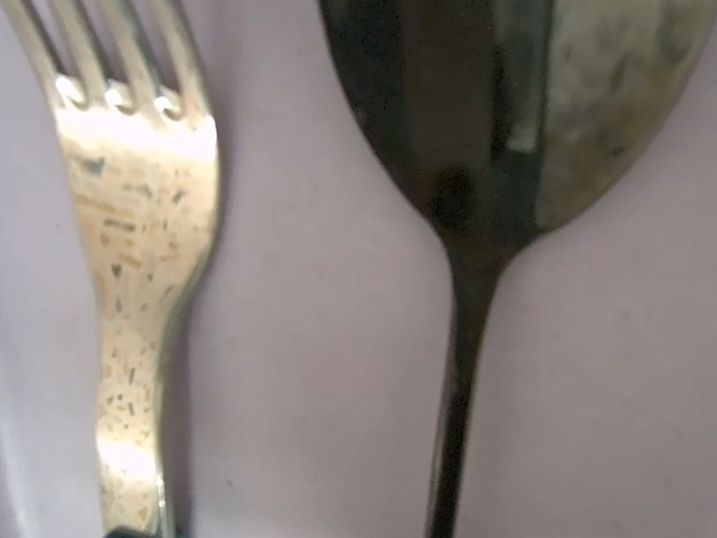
For the point at (369, 198) versus the point at (46, 433), closer to the camera is the point at (369, 198).
Relative to the camera, the point at (216, 454) sits at a depth of 9 cm.
The camera sees the point at (294, 170) at a depth of 8 cm.
The range from the camera to the point at (667, 344) is 7 cm.
The distance from the point at (270, 306) to the point at (667, 344) is 5 cm.
